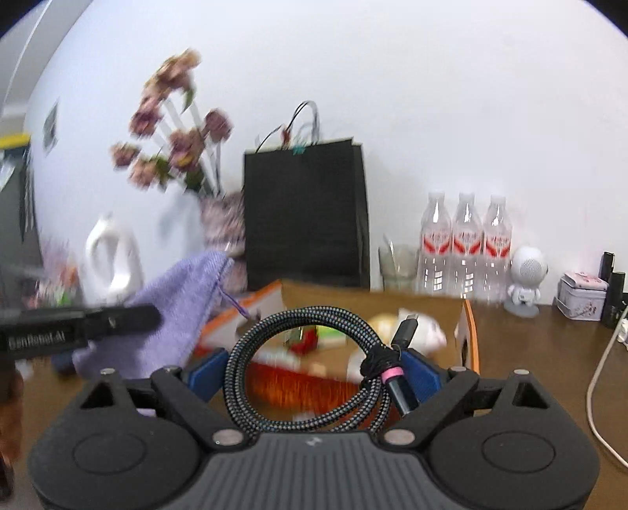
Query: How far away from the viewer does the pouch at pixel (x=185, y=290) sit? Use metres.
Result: roughly 0.209 metres
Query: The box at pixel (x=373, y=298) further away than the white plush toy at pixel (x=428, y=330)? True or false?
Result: true
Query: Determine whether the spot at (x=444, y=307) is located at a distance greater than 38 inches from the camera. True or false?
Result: false
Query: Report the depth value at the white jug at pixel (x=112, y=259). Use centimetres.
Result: roughly 49.0 centimetres
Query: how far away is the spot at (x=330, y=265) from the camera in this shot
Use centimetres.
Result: roughly 56.7 centimetres
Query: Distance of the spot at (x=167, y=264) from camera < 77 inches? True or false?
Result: true
